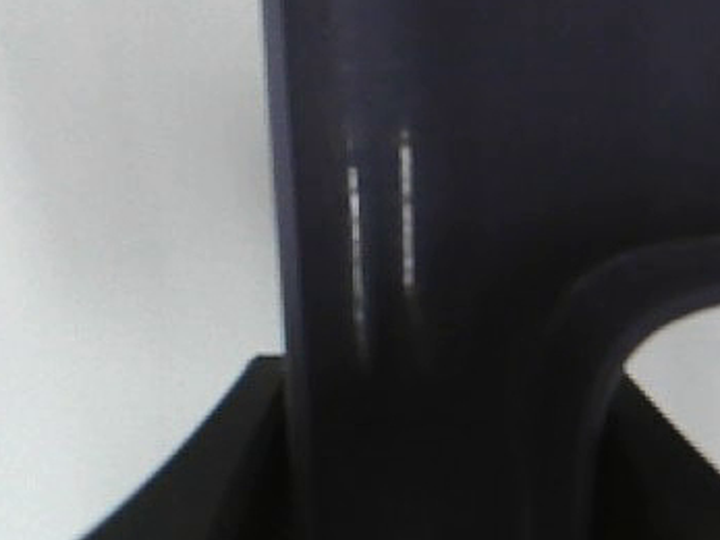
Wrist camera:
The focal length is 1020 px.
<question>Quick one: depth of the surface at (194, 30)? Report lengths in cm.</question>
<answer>16.7</answer>
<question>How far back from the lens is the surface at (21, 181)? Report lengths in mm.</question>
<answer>180</answer>
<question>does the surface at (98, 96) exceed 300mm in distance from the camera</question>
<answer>nope</answer>
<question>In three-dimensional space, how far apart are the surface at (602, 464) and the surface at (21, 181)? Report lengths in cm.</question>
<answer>11.9</answer>
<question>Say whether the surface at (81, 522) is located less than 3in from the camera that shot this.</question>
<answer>nope</answer>
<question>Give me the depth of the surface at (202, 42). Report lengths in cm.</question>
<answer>16.8</answer>
